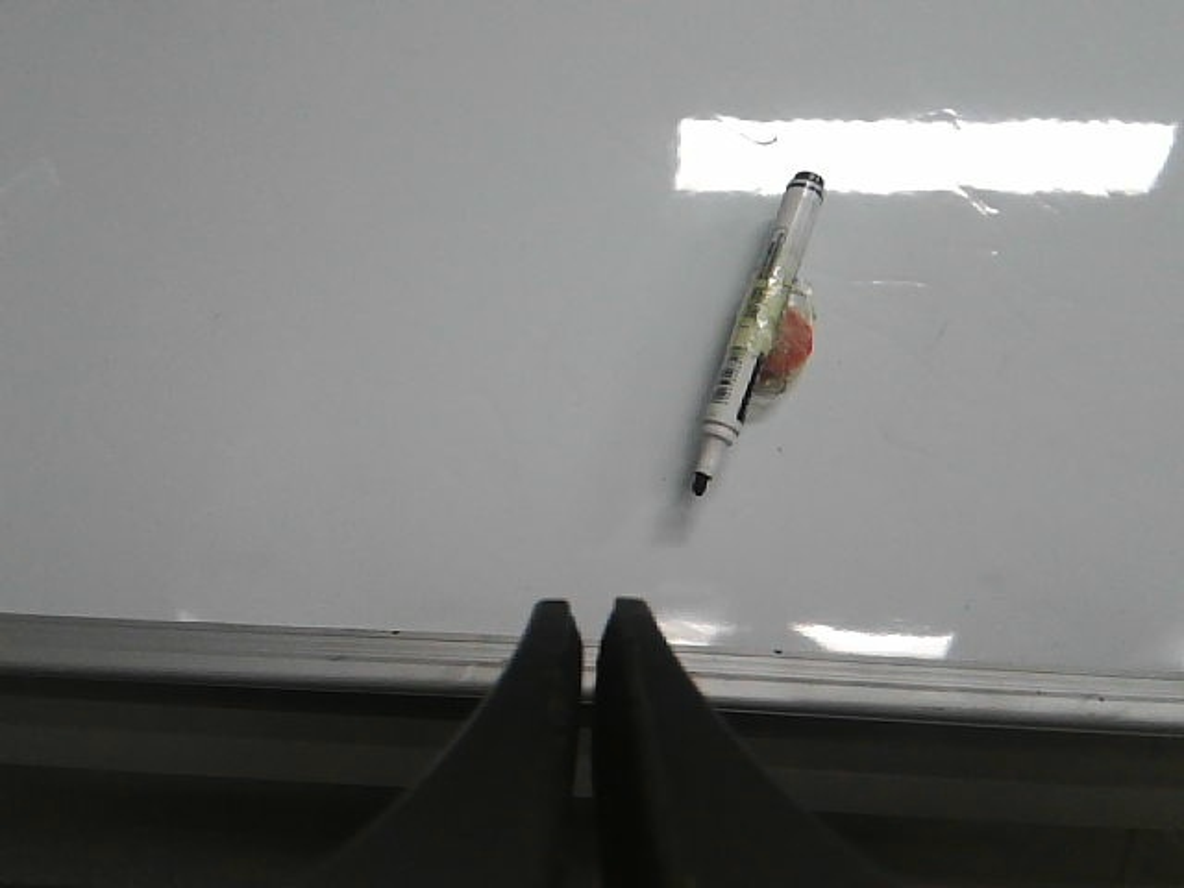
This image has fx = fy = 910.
width of the marker located at (759, 319) = 1.6cm
